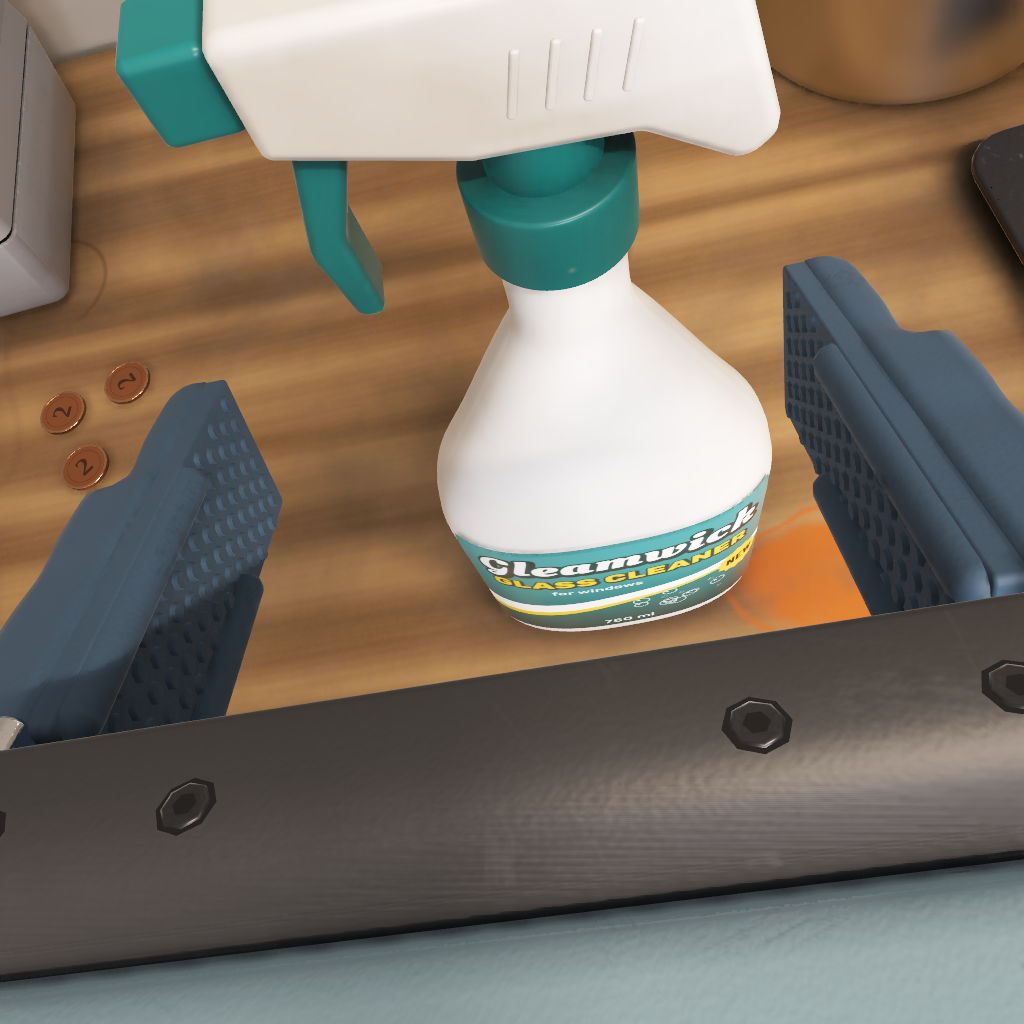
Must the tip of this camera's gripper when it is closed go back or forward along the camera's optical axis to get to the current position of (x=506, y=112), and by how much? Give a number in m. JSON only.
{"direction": "back", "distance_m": 0.021}

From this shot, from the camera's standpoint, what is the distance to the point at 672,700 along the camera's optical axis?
64 millimetres

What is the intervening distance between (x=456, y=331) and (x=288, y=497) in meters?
0.11

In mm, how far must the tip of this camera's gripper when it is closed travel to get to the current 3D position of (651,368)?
61

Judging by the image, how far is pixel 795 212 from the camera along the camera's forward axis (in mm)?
412

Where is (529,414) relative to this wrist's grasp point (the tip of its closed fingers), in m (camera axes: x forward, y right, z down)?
(0.056, 0.005, -0.003)

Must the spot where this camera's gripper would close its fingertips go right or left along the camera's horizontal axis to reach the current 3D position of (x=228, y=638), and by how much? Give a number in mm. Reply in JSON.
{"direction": "left", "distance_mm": 43}

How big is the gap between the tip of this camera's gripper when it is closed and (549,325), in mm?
36

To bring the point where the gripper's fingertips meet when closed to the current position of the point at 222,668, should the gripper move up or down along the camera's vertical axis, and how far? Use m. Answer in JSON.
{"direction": "down", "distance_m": 0.044}

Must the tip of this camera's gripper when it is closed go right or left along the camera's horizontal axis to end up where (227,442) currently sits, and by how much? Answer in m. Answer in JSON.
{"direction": "left", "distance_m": 0.048}

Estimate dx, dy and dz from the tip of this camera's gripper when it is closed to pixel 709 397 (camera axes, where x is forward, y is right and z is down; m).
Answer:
(0.071, 0.052, -0.009)

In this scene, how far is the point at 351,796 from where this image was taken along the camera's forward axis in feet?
0.21

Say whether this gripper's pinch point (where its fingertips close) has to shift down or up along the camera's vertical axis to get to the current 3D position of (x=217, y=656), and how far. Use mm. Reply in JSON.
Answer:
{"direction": "down", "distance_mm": 42}

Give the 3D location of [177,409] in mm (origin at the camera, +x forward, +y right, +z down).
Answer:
(141, -55, -17)

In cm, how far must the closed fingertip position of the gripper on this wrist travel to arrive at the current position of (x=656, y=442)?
8.0

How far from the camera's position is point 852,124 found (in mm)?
426

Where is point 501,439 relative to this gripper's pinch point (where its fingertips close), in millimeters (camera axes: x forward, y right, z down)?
(69, -2, 2)

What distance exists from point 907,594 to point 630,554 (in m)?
0.16

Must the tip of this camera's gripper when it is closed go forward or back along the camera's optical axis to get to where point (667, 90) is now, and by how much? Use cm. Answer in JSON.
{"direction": "back", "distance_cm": 2.1}

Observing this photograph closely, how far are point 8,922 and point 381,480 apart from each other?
0.34m
